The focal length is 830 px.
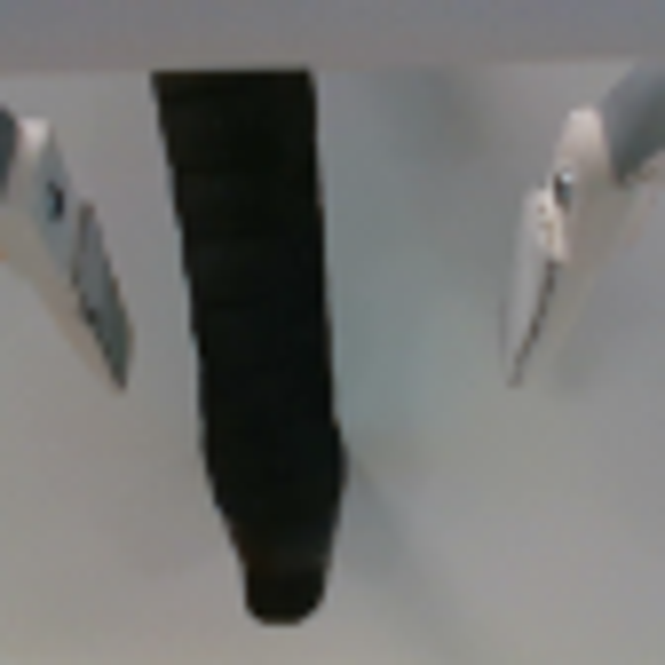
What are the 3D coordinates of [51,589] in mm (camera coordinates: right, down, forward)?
(-96, 86, 281)

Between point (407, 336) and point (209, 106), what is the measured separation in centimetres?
10.9

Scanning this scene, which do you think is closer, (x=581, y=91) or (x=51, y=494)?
(x=581, y=91)

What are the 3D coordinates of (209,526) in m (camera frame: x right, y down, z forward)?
(-0.042, 0.062, 0.268)

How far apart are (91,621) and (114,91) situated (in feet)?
0.575

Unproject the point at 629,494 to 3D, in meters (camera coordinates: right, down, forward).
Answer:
(0.087, 0.049, 0.254)

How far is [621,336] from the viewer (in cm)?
23.5

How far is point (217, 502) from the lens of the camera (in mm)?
181

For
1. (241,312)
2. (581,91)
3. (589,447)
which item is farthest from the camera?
(589,447)

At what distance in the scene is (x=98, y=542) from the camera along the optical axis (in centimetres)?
27.3

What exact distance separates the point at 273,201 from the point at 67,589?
18.5 cm

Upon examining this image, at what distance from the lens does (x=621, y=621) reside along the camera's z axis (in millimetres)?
270

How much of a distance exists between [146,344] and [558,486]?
0.431ft

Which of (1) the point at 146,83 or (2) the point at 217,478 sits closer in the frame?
(2) the point at 217,478

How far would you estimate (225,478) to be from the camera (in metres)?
0.176

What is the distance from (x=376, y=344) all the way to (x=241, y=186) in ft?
0.322

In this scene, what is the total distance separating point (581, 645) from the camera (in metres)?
0.274

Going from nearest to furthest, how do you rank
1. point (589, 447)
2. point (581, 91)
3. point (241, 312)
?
point (241, 312) → point (581, 91) → point (589, 447)

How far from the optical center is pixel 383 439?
252mm

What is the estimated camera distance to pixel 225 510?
181mm

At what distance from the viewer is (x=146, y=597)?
0.917 ft

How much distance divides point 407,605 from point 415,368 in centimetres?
8.5

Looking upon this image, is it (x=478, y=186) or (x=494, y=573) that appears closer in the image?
(x=478, y=186)
